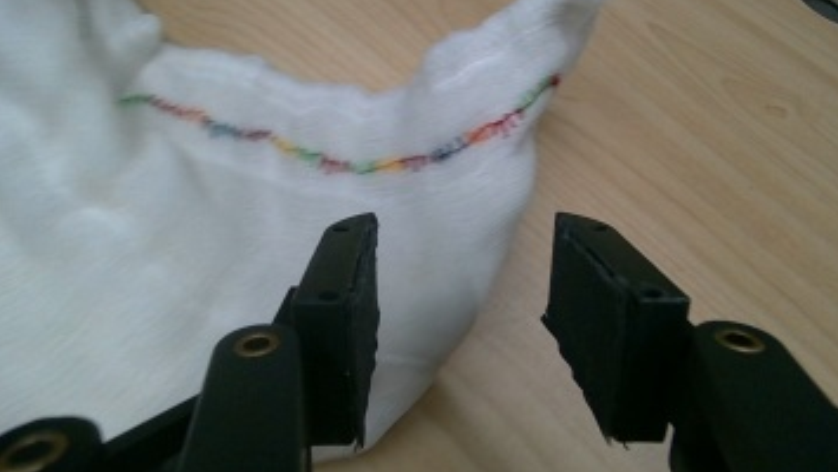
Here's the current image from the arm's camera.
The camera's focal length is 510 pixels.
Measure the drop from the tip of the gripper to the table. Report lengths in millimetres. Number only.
43

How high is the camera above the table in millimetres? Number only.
145

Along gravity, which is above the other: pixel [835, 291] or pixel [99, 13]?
pixel [99, 13]

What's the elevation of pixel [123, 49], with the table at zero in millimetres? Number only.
15

